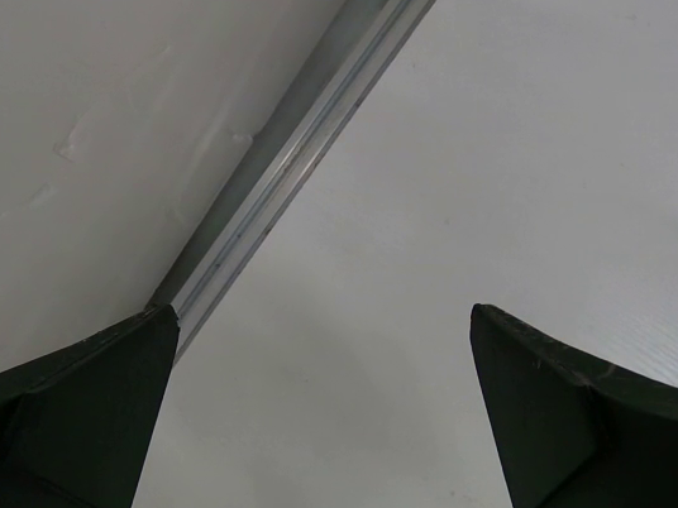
**Question:** Estimate how far from the lens the surface at (x=142, y=27) is. Measure in cm.
**Answer:** 29.9

**Question:** With the surface at (x=639, y=417) as zero, what's the depth of the surface at (x=319, y=281)? Measure in cm.
**Answer:** 27.4

**Question:** Which one's nearer, the surface at (x=648, y=422) or the surface at (x=314, y=445)?
**Answer:** surface at (x=648, y=422)

**Question:** How far off is the surface at (x=558, y=432) from whoever took this picture? Measure in cm.
**Answer:** 9.0

